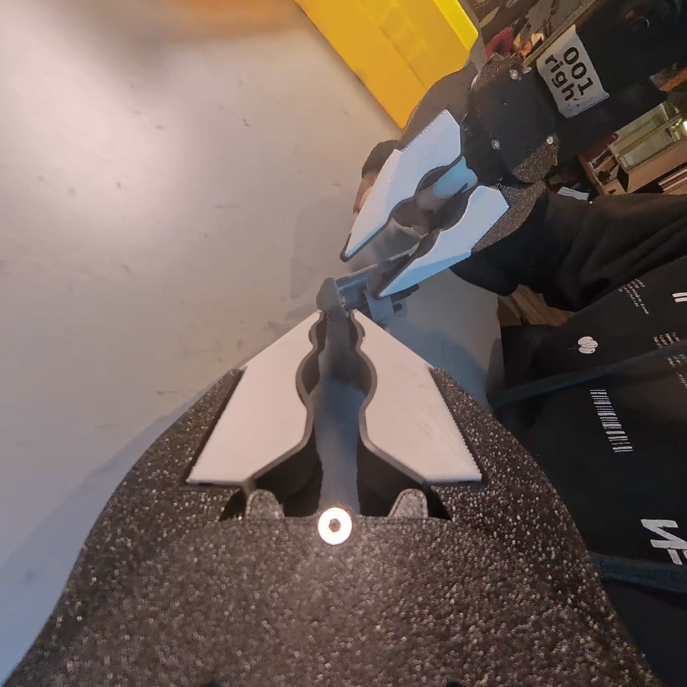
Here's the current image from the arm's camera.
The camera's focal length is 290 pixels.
Question: I want to know how far the surface at (324, 322) is from the camera.
[1] 24cm
[2] 13cm
[3] 7cm
Answer: [2] 13cm

Question: I'd like the distance from the camera to the surface at (303, 276).
[1] 10cm
[2] 38cm
[3] 73cm
[4] 19cm
Answer: [4] 19cm

Question: How far back from the lens is the surface at (640, 680)?
[1] 4cm
[2] 2cm
Answer: [1] 4cm

Question: Which of the surface at (231, 384) and the surface at (276, 536) is at the front, depth-wise?
[1] the surface at (231, 384)
[2] the surface at (276, 536)
Answer: [2] the surface at (276, 536)

